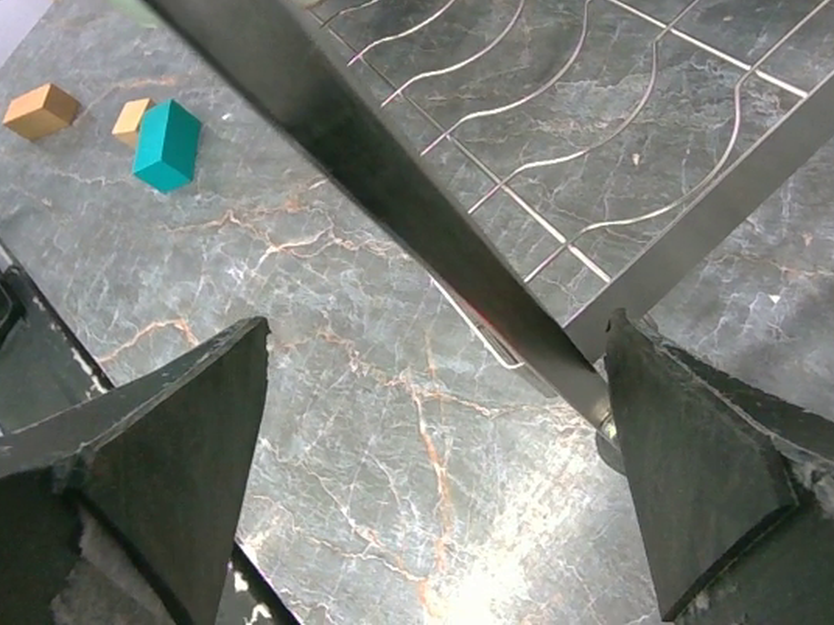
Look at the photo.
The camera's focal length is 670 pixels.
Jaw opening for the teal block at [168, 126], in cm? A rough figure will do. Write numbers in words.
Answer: Three centimetres
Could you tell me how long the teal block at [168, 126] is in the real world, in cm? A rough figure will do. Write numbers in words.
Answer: Six centimetres
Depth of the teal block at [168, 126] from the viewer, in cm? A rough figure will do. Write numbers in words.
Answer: Forty-one centimetres
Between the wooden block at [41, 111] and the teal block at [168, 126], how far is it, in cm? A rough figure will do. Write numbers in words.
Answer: Seventeen centimetres
